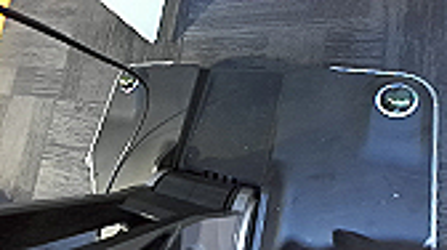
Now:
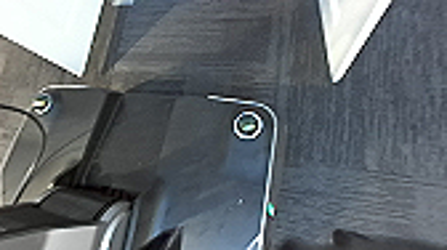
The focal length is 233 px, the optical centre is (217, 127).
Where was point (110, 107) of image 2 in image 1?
[202, 85]
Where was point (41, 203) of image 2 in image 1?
[154, 187]
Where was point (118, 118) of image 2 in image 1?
[213, 96]
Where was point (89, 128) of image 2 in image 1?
[182, 109]
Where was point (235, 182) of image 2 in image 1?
[384, 170]
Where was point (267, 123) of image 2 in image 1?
[424, 98]
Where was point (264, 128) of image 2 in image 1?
[421, 104]
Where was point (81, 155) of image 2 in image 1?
[176, 137]
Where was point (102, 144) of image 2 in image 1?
[196, 126]
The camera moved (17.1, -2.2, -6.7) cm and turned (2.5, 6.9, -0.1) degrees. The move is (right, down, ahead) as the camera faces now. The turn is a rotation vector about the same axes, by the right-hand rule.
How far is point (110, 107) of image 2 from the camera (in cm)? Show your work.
In image 1: (202, 85)
Lens distortion: small
With the camera's turn undone = (202, 85) rotated by (-2.5, -6.9, 0.1) degrees = (174, 95)
Disparity in x = 174 − 110 = 64 px
Pixels from centre = 174 − 217 = -43 px
Depth = (focal length × move right − pixels from centre × move ahead) / disparity = (233 × 17.1 − (-43) × (-6.7)) / 64 = (3984.3 − 288.1) / 64 = 3696.2 / 64 = 57.8 cm
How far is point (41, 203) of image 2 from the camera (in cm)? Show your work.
In image 1: (154, 187)
Lens distortion: small
With the camera's turn undone = (154, 187) rotated by (-2.5, -6.9, 0.1) degrees = (122, 201)
Disparity in x = 122 − 41 = 81 px
Pixels from centre = 122 − 217 = -95 px
Depth = (focal length × move right − pixels from centre × move ahead) / disparity = (233 × 17.1 − (-95) × (-6.7)) / 81 = (3984.3 − 636.5) / 81 = 3347.8 / 81 = 41.3 cm
